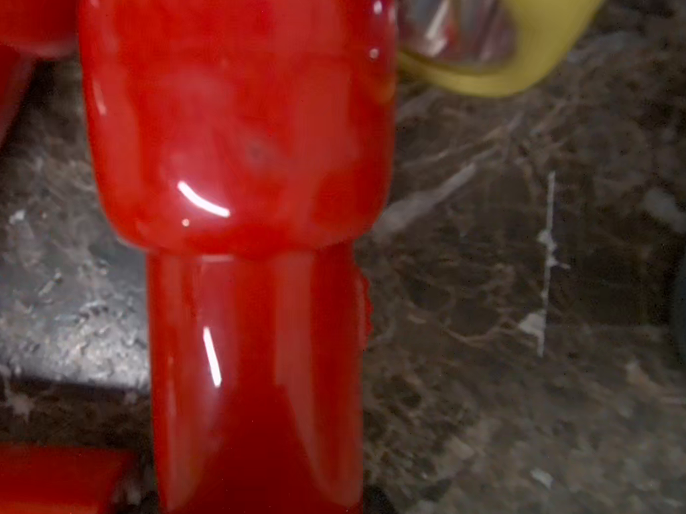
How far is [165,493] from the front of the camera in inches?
2.92

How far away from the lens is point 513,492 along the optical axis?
4.19 inches

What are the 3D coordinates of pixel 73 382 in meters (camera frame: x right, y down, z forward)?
(-0.064, 0.028, 0.098)

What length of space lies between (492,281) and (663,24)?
0.05 m

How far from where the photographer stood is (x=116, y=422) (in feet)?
0.33

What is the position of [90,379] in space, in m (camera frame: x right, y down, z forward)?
(-0.060, 0.027, 0.098)

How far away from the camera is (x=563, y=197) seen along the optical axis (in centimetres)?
9.7

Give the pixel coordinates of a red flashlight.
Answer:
(236, 101)

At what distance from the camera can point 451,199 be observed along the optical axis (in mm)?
96

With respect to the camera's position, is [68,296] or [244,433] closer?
[244,433]

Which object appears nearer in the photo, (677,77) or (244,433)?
(244,433)

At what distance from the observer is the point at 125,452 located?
9.7 centimetres

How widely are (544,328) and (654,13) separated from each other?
57mm

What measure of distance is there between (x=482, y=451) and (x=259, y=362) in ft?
0.20

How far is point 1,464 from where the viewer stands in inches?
3.33

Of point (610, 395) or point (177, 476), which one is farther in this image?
point (610, 395)

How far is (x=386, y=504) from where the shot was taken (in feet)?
0.29

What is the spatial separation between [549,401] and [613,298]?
0.02 meters
